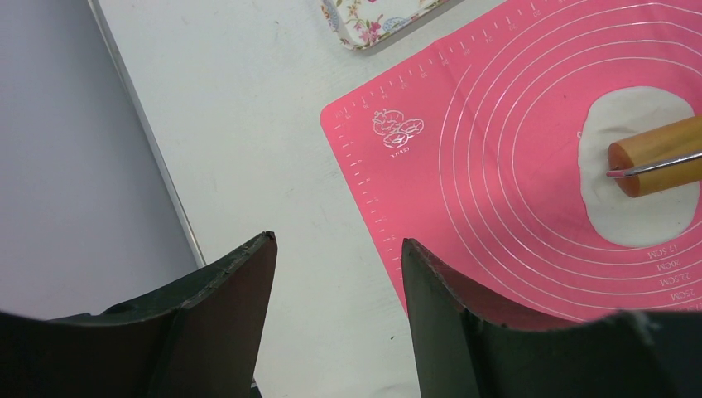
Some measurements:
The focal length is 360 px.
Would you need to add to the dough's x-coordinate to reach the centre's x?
no

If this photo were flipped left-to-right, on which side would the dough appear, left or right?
left

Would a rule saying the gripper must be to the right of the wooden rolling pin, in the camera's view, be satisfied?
no

